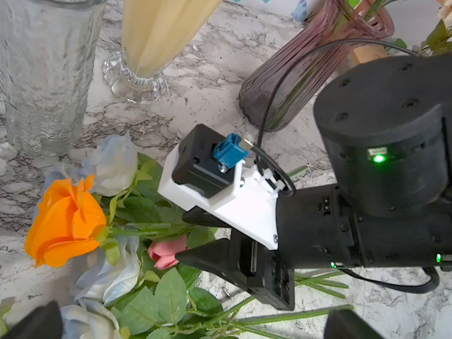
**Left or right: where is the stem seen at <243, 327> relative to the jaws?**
The stem seen at <243, 327> is positioned to the gripper's right.

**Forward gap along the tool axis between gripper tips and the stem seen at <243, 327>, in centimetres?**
Projected onto the approach axis, the distance from the fingertips to the stem seen at <243, 327> comes to 14.7 centimetres.

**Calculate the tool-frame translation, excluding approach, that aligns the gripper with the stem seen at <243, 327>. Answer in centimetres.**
To center the stem seen at <243, 327> on the tool axis, the gripper moves 5.8 centimetres to the right and 21.7 centimetres down.

